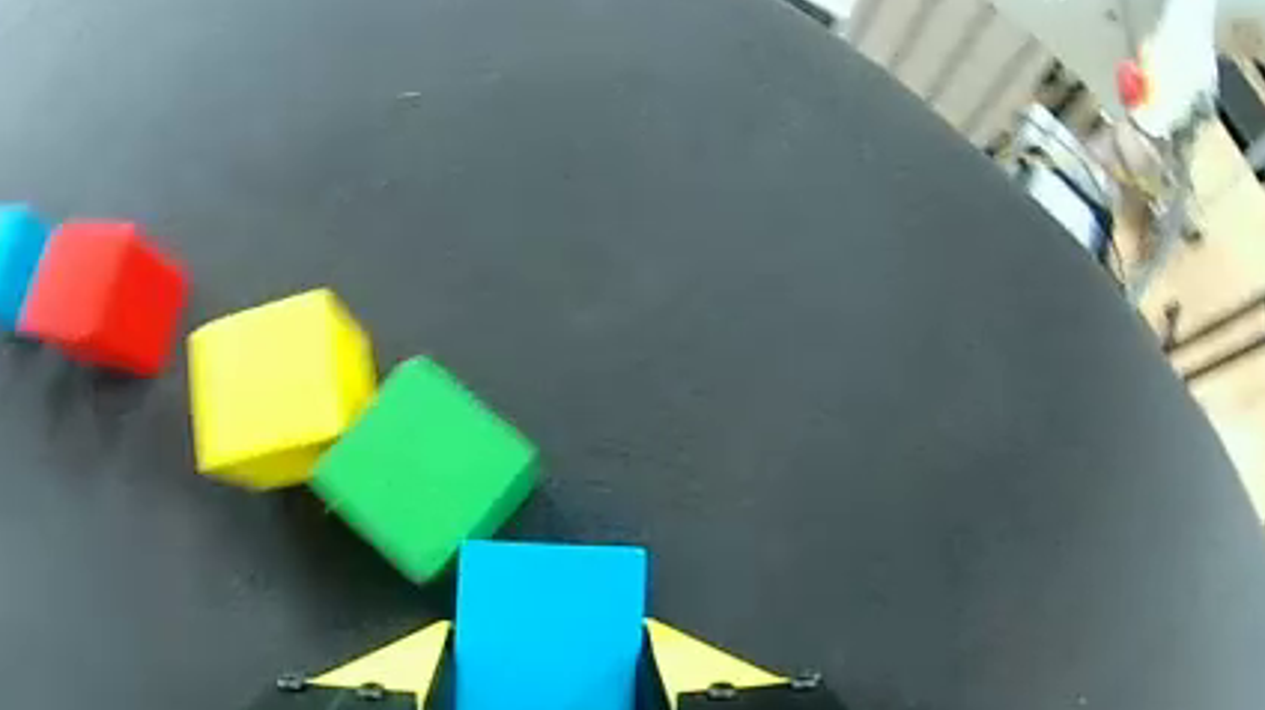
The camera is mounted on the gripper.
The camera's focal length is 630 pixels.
1. If the robot must leave behind whichever item appears nearer the bottom of the photo, which of the red cube at (108, 290) or the blue cube at (547, 610) does it take?
The red cube
2. When passing the red cube at (108, 290) over to the blue cube at (547, 610), does the object travel rightward in the photo?
Yes
3. Looking from the camera, where would a wedge on the green cube at (428, 475) stop it from drifting sideways into the red cube at (108, 290), right or left?
Left
